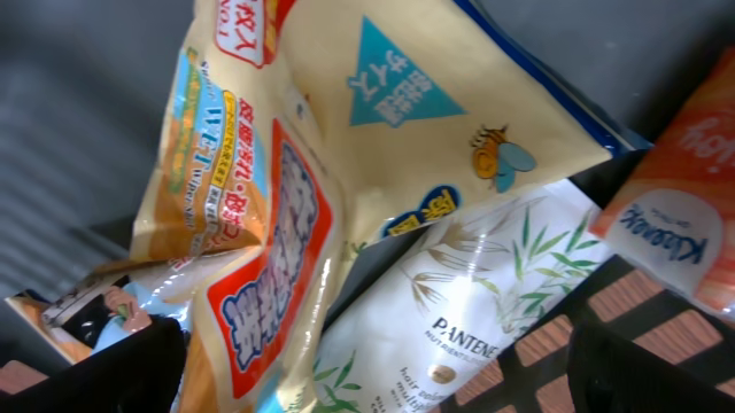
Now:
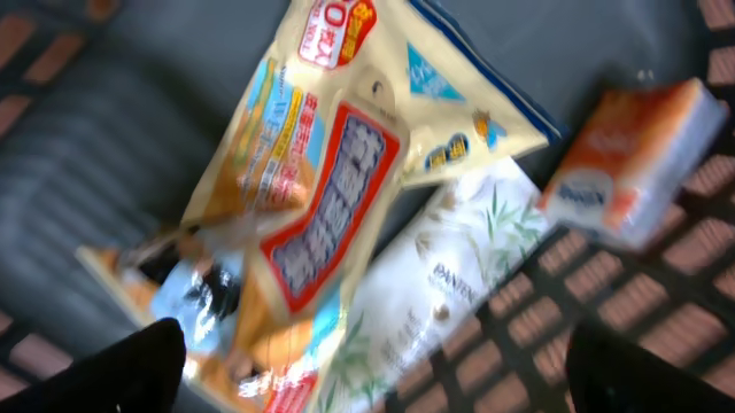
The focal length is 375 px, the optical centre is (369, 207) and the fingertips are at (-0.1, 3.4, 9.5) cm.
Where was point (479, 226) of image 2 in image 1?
[501, 265]
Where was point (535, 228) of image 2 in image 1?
[588, 260]
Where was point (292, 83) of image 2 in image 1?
[219, 84]
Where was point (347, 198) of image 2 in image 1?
[288, 262]
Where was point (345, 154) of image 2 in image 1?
[286, 196]
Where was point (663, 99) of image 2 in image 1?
out of view
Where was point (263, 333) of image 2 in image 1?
[208, 411]
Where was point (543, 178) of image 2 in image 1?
[608, 186]
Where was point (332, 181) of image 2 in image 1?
[279, 227]
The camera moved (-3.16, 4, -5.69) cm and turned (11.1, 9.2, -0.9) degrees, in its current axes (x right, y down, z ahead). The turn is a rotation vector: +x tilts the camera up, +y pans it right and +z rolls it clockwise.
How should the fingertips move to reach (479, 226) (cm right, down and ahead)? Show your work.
In image 1: (501, 265)
Lens distortion: small
Corrected for the turn = (501, 265) rotated by (-11.1, -9.2, 0.9) degrees = (440, 340)
Shift in y = 340 - 226 = 114 px
Pixels from centre = 340 - 207 = 133 px
Depth = (focal length × move down - pixels from centre × move ahead) / shift = (375 × 4 - 133 × (-5.69)) / 114 = (1500 - (-756.77)) / 114 = 2256.77 / 114 = 19.8 cm
Right of the camera = (x - centre x) × depth / focal length = (479 - 369) × 19.8 / 375 = 5.8 cm
Down from the camera = (y - centre y) × depth / focal length = (226 - 207) × 19.8 / 375 = 1.0 cm
Offset = (right, down, depth) - fingertips = (5.8, 1.0, 19.8) - (-0.1, 3.4, 9.5) = (5.9, -2.4, 10.3) cm
Is that point where the fingertips would close? no
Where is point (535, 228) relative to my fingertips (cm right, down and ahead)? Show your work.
In image 1: (588, 260)
Lens distortion: small
Corrected for the turn = (588, 260) rotated by (-11.1, -9.2, 0.9) degrees = (520, 333)
Shift in y = 333 - 228 = 105 px
Pixels from centre = 333 - 207 = 126 px
Depth = (focal length × move down - pixels from centre × move ahead) / shift = (375 × 4 - 126 × (-5.69)) / 105 = (1500 - (-716.94)) / 105 = 2216.94 / 105 = 21.1 cm
Right of the camera ≈ 9.5 cm
Down from the camera ≈ 1.2 cm
Offset = (right, down, depth) - fingertips = (9.5, 1.2, 21.1) - (-0.1, 3.4, 9.5) = (9.6, -2.2, 11.6) cm
Is that point where the fingertips would close? no
